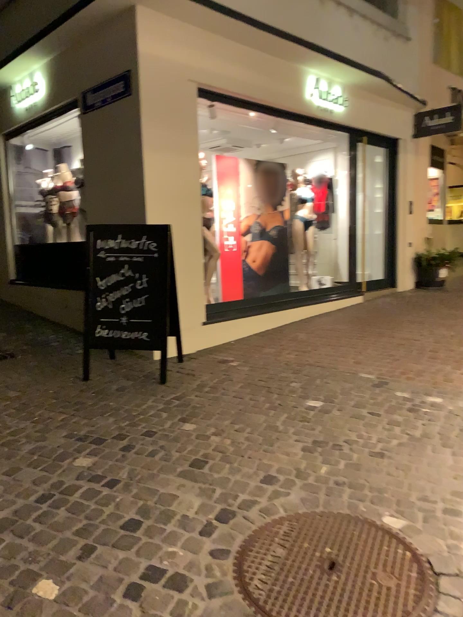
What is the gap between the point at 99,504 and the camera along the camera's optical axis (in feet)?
7.66

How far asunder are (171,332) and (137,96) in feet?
6.79

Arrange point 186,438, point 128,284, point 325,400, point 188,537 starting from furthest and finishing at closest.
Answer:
point 128,284 → point 325,400 → point 186,438 → point 188,537

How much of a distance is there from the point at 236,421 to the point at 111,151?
289 centimetres

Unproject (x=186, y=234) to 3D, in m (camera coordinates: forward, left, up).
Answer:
(4.80, 0.42, 0.64)

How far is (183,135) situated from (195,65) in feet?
2.21

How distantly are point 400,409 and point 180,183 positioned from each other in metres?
2.77

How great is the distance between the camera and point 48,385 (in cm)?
388

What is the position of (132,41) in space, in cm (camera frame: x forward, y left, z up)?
(431, 83, 220)

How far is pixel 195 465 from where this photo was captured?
105 inches

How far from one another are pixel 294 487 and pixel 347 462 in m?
0.37

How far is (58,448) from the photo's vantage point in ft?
9.43

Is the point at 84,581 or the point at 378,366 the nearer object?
the point at 84,581

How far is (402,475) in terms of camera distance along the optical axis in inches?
100.0

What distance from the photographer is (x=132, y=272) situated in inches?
157

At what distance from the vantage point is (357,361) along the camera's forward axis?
4406mm

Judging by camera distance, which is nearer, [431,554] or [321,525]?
[431,554]

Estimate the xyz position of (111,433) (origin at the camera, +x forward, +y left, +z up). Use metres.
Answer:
(3.05, 0.71, -0.79)

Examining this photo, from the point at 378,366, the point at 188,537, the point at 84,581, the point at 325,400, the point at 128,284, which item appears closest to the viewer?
the point at 84,581

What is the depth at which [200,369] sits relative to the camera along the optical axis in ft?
14.2

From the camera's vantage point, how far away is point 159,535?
2.11 meters

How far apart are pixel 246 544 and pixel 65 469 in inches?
43.1
